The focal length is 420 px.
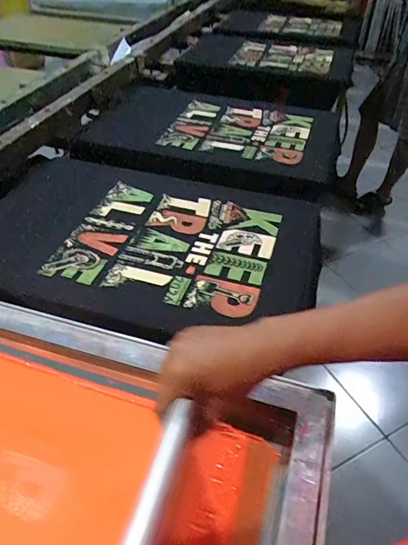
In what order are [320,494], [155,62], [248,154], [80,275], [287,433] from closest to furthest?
[320,494] → [287,433] → [80,275] → [248,154] → [155,62]

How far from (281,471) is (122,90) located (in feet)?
3.86

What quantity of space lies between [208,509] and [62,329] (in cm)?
28.7

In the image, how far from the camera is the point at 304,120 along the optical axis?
113.4cm

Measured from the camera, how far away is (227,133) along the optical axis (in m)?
1.06

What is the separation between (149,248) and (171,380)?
0.39 meters

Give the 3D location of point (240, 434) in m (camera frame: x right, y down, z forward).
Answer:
(0.041, 0.183, 0.473)

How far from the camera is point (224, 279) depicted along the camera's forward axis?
0.67 m

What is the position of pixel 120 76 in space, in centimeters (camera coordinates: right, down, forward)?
(-25.3, -59.5, 127.0)

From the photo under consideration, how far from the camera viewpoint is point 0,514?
411mm

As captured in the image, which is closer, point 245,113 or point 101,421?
point 101,421

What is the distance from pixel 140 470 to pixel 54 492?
0.289ft

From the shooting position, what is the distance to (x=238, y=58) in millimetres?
1465

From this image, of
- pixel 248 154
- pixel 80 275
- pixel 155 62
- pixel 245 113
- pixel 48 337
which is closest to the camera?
pixel 48 337

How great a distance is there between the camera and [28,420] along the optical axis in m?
0.48

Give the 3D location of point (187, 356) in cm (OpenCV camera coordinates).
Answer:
(-1.5, 7.3, 36.5)

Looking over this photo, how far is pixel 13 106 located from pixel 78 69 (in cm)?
32.2

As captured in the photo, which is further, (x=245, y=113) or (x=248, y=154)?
(x=245, y=113)

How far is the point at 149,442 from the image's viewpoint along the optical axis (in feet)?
1.53

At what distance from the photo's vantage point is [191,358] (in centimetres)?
36.2

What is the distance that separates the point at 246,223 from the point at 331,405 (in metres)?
0.39

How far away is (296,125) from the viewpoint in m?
1.11

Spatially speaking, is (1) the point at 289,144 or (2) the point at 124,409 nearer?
(2) the point at 124,409
